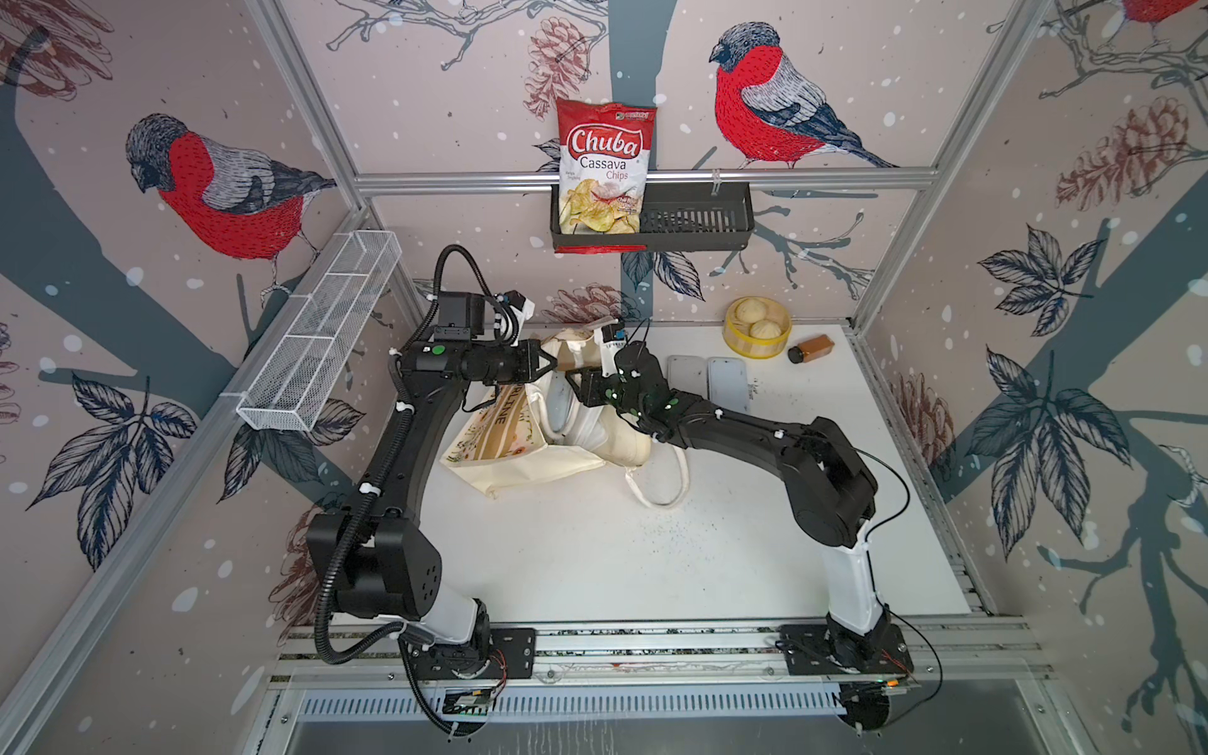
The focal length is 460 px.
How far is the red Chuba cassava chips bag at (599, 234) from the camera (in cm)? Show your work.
True span ≈ 15.7 cm
Edge pixels: (560, 233), (638, 234)
Span in the image = √((638 - 560)² + (234 - 233)²) = 78 px
Distance = focal length × true span / span in the image = 460 × 15.7 / 78 = 92.6 cm
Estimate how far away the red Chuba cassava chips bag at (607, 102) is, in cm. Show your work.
True span ≈ 18.4 cm
Edge pixels: (557, 97), (657, 107)
Span in the image = √((657 - 557)² + (107 - 97)²) = 100 px
Distance = focal length × true span / span in the image = 460 × 18.4 / 100 = 84.6 cm
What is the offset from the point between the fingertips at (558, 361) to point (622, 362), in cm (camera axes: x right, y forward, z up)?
11.1, -8.1, -0.1
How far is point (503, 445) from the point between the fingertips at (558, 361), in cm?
17.7
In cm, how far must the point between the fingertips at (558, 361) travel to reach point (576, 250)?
27.4
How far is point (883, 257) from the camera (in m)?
1.110
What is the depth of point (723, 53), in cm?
81.2
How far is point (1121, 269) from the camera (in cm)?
60.1
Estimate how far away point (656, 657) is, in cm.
75.3
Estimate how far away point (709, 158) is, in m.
0.950
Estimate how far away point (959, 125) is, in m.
0.863
